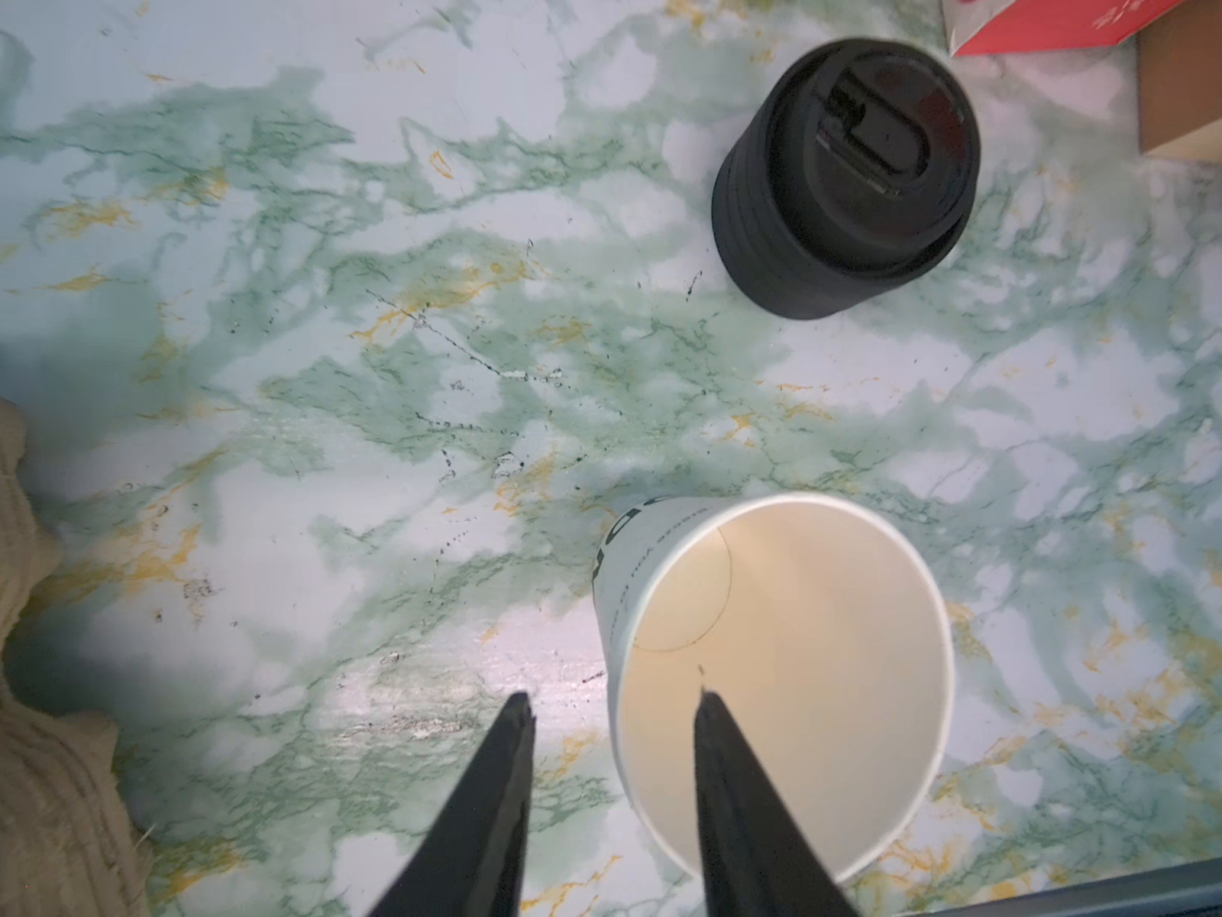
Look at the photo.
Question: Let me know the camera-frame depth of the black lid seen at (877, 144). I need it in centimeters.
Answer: 18.4 centimeters

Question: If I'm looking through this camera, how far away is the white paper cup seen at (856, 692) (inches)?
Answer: 5.9 inches

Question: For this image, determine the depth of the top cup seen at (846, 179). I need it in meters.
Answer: 0.186 meters

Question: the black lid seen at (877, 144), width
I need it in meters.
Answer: 0.076 meters

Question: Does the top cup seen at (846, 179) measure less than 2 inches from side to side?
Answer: no

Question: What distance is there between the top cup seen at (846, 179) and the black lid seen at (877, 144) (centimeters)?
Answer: 1.5 centimeters

